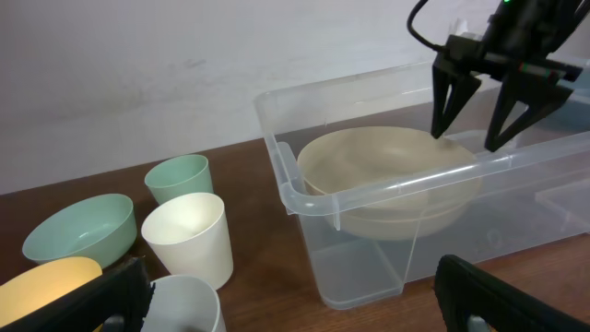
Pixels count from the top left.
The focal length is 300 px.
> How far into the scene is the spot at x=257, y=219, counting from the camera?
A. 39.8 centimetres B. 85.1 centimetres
A.
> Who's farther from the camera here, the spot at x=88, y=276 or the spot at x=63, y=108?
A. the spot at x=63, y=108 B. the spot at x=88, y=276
A.
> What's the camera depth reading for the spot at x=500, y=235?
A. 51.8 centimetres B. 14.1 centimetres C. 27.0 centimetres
C.
